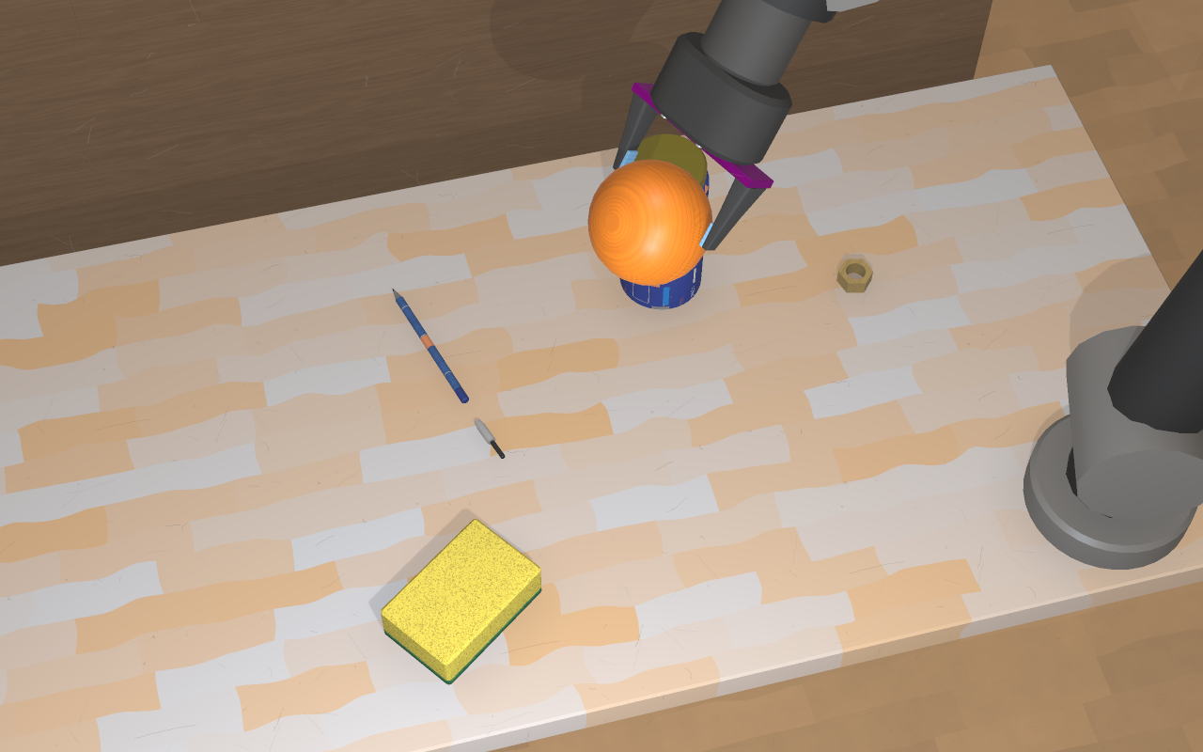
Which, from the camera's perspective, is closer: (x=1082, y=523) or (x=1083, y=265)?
(x=1082, y=523)

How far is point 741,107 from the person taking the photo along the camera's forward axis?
115.0 cm

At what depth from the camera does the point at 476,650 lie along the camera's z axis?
4.580 ft

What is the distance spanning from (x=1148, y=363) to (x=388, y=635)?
0.58 m

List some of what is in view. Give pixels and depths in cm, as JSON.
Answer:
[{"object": "nut", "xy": [856, 269], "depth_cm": 160.8}, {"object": "sponge", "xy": [461, 601], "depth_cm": 139.5}]

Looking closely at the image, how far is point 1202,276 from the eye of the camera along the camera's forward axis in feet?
4.07

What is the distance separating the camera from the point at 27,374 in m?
1.55

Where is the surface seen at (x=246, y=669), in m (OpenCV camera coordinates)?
(-0.263, 0.218, 1.402)

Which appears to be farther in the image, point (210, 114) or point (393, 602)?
point (210, 114)

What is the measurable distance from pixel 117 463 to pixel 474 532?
301mm

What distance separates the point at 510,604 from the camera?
1.40 m

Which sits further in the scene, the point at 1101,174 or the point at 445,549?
the point at 1101,174

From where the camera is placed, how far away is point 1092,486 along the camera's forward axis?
137.3cm

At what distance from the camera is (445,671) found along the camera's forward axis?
137.7 centimetres

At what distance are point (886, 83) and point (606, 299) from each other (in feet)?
1.69

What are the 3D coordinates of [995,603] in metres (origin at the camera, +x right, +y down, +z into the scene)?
(0.300, 0.173, 1.437)

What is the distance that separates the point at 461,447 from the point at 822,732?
0.75m

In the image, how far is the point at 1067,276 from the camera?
5.290 ft
